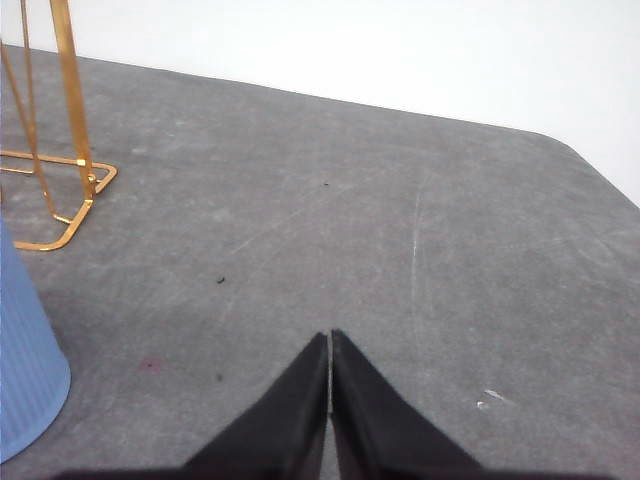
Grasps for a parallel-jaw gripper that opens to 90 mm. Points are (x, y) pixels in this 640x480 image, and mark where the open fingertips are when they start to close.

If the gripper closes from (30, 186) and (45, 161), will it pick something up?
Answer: No

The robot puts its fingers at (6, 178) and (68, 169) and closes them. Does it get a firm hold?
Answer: Yes

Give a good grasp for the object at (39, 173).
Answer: [[0, 177], [76, 172]]

